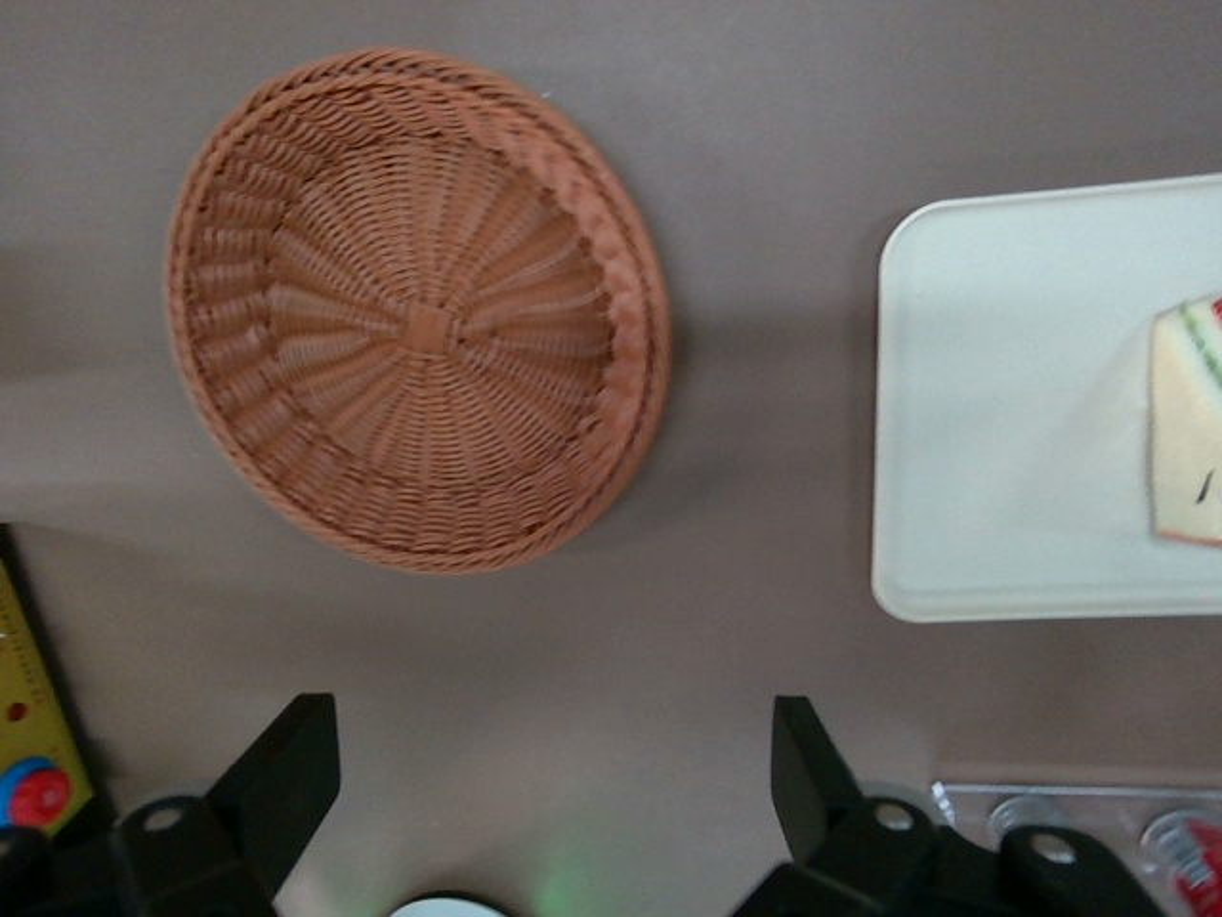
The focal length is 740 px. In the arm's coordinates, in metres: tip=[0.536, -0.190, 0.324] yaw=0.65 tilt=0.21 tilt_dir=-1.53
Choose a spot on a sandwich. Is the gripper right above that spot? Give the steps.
Sandwich: pixel (1186, 432)
Spot straight below the gripper: (648, 405)
Gap right in the image ~ 0.311 m
Gap up in the image ~ -0.022 m
Image right, in the arm's axes = (cos(yaw), sin(yaw)) = (cos(0.65), sin(0.65)) = (0.796, 0.605)
Image up, in the arm's axes = (-sin(yaw), cos(yaw)) = (-0.605, 0.796)
Move = gap right * image right + gap up * image up = 0.311 * (0.796, 0.605) + (-0.022) * (-0.605, 0.796) = (0.261, 0.171) m
Target = tip + move = (0.536, -0.190) + (0.261, 0.171) = (0.797, -0.019) m
Length of the move = sqrt(0.261**2 + 0.171**2) = 0.312 m
Lined up (within 0.02 m)? 0.312 >= 0.02, so no
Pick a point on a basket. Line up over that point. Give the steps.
Basket: pixel (411, 314)
Spot straight below the gripper: (648, 405)
Gap right in the image ~ -0.148 m
Gap up in the image ~ 0.045 m
Image right, in the arm's axes = (cos(yaw), sin(yaw)) = (cos(0.65), sin(0.65)) = (0.796, 0.605)
Image up, in the arm's axes = (-sin(yaw), cos(yaw)) = (-0.605, 0.796)
Move = gap right * image right + gap up * image up = -0.148 * (0.796, 0.605) + 0.045 * (-0.605, 0.796) = (-0.145, -0.054) m
Target = tip + move = (0.536, -0.190) + (-0.145, -0.054) = (0.391, -0.244) m
Length of the move = sqrt((-0.145)**2 + (-0.054)**2) = 0.155 m
Lined up already (within 0.02 m)? 0.155 >= 0.02, so no
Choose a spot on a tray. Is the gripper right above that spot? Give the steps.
Tray: pixel (991, 383)
Spot straight below the gripper: (648, 405)
Gap right in the image ~ 0.202 m
Gap up in the image ~ 0.003 m
Image right, in the arm's axes = (cos(yaw), sin(yaw)) = (cos(0.65), sin(0.65)) = (0.796, 0.605)
Image up, in the arm's axes = (-sin(yaw), cos(yaw)) = (-0.605, 0.796)
Move = gap right * image right + gap up * image up = 0.202 * (0.796, 0.605) + 0.003 * (-0.605, 0.796) = (0.159, 0.125) m
Target = tip + move = (0.536, -0.190) + (0.159, 0.125) = (0.695, -0.065) m
Length of the move = sqrt(0.159**2 + 0.125**2) = 0.202 m
Lined up (within 0.02 m)? 0.202 >= 0.02, so no
